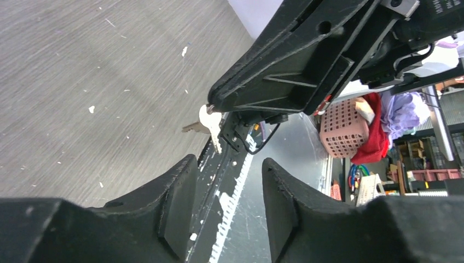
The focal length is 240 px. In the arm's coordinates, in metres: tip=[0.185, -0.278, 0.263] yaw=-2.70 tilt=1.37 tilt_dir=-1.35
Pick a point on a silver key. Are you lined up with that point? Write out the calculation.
Silver key: pixel (210, 120)
Where the gripper would land if lowered straight down: (91, 198)
Error right in the image ≈ -0.016 m (as if seen from straight overhead; perspective puts the point's pixel right of the landing spot)
Error up in the image ≈ 0.022 m
Image right, in the arm's axes = (cos(yaw), sin(yaw)) = (cos(-2.70), sin(-2.70)) = (-0.904, -0.427)
Image up, in the arm's axes = (-sin(yaw), cos(yaw)) = (0.427, -0.904)
Move = error right × image right + error up × image up = -0.016 × (-0.904, -0.427) + 0.022 × (0.427, -0.904) = (0.024, -0.013) m
Goal = tip + move = (0.185, -0.278) + (0.024, -0.013) = (0.209, -0.291) m
Length of the move = √(0.024² + (-0.013)²) = 0.027 m
Lined up (within 0.02 m)? 0.027 ≥ 0.02, so no
